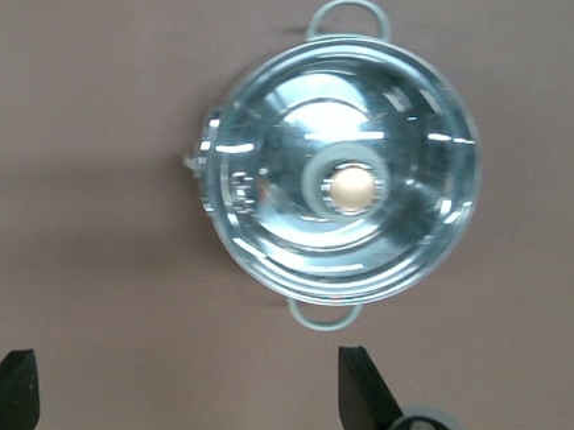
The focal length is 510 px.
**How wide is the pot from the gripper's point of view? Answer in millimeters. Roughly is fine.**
240

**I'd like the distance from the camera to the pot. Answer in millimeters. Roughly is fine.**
402

